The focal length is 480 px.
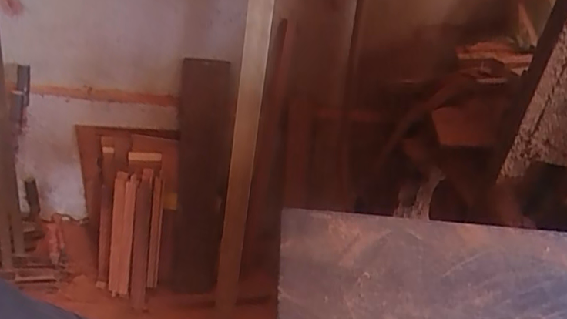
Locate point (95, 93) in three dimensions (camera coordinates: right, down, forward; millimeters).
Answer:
(-561, -196, 1435)

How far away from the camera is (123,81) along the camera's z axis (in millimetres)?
1416

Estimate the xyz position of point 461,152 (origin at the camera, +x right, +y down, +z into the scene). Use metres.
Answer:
(0.388, -0.014, 1.051)

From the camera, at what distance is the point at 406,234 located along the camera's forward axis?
19.47 inches

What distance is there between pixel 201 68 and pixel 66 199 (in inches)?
25.02

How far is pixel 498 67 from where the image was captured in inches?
45.03

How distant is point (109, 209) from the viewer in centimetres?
143.2

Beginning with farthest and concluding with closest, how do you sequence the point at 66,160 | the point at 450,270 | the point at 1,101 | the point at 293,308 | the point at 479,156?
the point at 66,160 > the point at 1,101 > the point at 479,156 > the point at 450,270 > the point at 293,308

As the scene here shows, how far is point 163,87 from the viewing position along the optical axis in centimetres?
142.5

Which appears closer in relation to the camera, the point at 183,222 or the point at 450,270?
the point at 450,270

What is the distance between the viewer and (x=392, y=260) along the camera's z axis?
0.460 meters

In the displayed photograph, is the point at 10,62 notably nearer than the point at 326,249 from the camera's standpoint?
No

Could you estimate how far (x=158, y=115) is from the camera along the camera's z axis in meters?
1.432

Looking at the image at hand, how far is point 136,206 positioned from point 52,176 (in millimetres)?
376

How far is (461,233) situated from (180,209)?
114.9cm

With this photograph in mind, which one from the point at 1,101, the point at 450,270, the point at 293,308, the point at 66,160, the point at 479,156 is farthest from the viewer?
the point at 66,160

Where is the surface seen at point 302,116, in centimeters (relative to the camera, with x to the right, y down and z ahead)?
(5.3, -12.1, 135.8)

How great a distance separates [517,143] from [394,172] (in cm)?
62.3

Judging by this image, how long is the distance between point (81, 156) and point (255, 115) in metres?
0.699

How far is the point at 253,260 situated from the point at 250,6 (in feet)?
3.018

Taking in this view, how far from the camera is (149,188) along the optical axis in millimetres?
1385

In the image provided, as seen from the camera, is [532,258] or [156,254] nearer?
[532,258]

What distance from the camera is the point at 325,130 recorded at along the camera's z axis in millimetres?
1351
